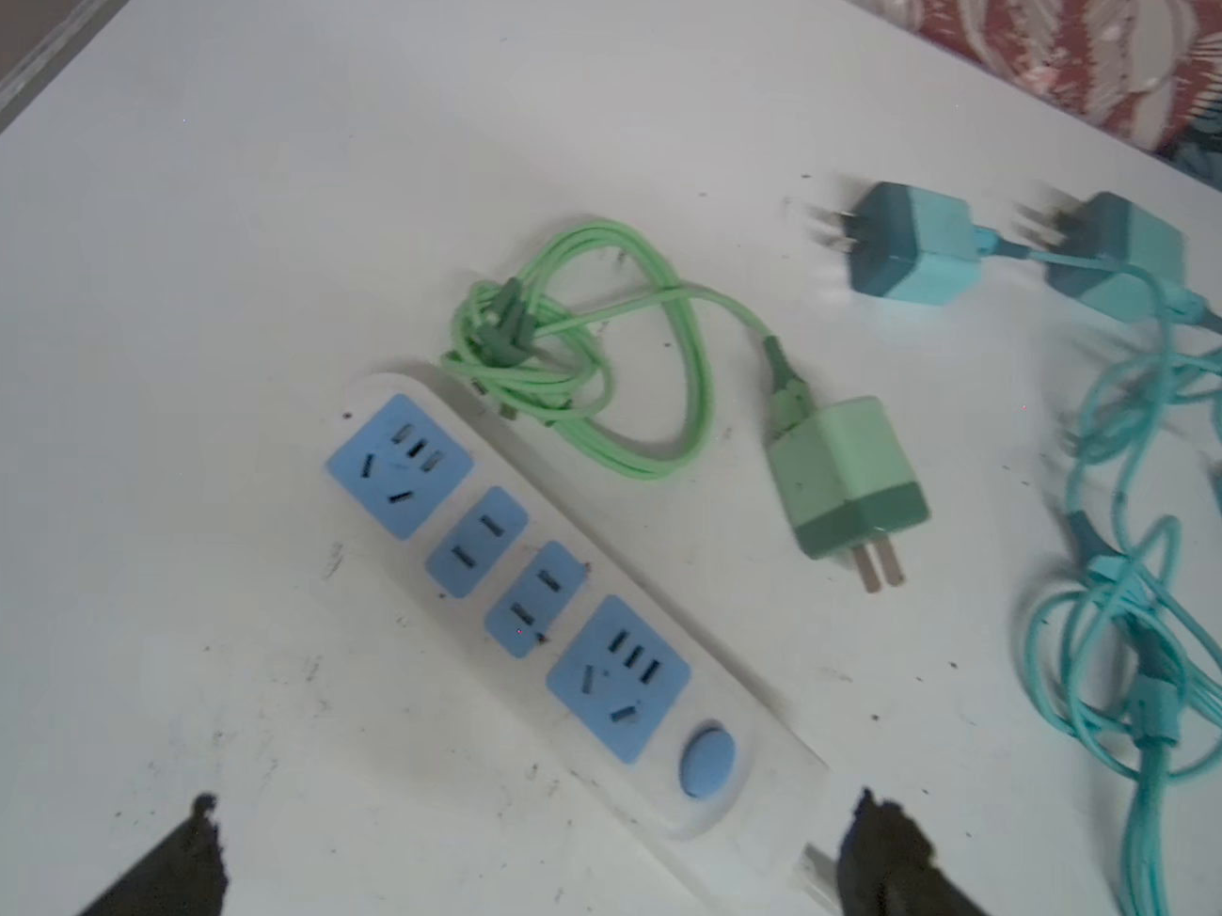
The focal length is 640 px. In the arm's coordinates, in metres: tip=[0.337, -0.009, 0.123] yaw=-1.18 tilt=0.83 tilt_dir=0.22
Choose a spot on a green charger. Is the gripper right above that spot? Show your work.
Green charger: at (854, 479)
Going straight down, the gripper lands at: (456, 786)
Error right in the picture ≈ 0.126 m
Error up in the picture ≈ 0.088 m
Picture right, in the arm's axes = (cos(yaw), sin(yaw)) = (cos(-1.18), sin(-1.18)) = (0.381, -0.925)
Picture up, in the arm's axes = (-sin(yaw), cos(yaw)) = (0.925, 0.381)
Move = error right · picture right + error up · picture up = 0.126 · (0.381, -0.925) + 0.088 · (0.925, 0.381) = (0.129, -0.083) m
New position = tip + move = (0.337, -0.009) + (0.129, -0.083) = (0.466, -0.092) m
Distance to move = √(0.129² + (-0.083)²) = 0.153 m
Lined up (within 0.02 m)? 0.153 ≥ 0.02, so no
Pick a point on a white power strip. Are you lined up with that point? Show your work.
White power strip: at (732, 713)
Going straight down, the gripper lands at: (456, 786)
Error right in the picture ≈ 0.080 m
Error up in the picture ≈ 0.019 m
Picture right, in the arm's axes = (cos(yaw), sin(yaw)) = (cos(-1.18), sin(-1.18)) = (0.381, -0.925)
Picture up, in the arm's axes = (-sin(yaw), cos(yaw)) = (0.925, 0.381)
Move = error right · picture right + error up · picture up = 0.080 · (0.381, -0.925) + 0.019 · (0.925, 0.381) = (0.048, -0.067) m
New position = tip + move = (0.337, -0.009) + (0.048, -0.067) = (0.385, -0.076) m
Distance to move = √(0.048² + (-0.067)²) = 0.082 m
Lined up (within 0.02 m)? 0.082 ≥ 0.02, so no
